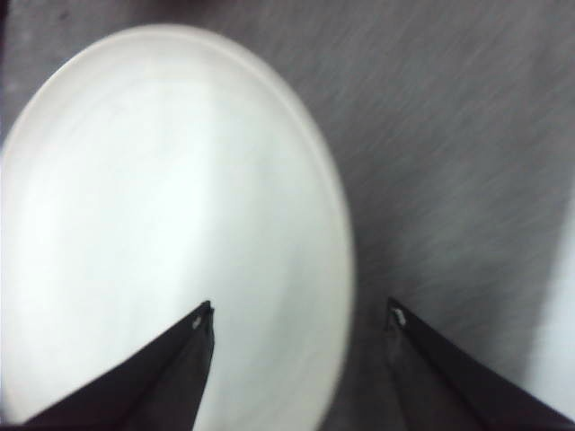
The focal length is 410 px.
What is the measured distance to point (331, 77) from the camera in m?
0.165

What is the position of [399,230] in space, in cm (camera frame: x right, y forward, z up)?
(3.8, 15.5, -0.6)

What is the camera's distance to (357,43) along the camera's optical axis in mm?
160

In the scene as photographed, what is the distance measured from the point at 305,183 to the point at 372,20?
0.067m

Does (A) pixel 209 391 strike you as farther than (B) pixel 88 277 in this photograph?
No

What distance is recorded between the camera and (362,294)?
159 mm

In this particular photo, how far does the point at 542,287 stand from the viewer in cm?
13.3

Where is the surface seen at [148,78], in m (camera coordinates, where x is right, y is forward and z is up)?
(-0.072, 0.196, 0.065)

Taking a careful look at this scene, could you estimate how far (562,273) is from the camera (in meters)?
0.130

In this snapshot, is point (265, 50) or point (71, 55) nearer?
point (265, 50)

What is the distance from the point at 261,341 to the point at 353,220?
0.066 m

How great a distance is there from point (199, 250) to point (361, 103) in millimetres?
97

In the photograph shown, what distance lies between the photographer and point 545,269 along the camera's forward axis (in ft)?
0.434

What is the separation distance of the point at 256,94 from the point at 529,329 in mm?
136

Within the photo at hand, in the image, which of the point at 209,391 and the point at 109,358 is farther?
the point at 109,358

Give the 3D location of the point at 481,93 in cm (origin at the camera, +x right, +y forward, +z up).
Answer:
(6.2, 14.1, 4.2)

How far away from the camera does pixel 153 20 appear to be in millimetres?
205

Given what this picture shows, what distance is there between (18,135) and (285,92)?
145mm

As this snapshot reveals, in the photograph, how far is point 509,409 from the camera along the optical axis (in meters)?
0.073

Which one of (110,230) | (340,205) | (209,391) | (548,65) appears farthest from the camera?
(110,230)

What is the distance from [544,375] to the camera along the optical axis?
0.132m

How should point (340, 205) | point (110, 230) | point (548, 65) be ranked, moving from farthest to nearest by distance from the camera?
point (110, 230) > point (340, 205) > point (548, 65)

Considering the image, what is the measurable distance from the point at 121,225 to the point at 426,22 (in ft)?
0.550
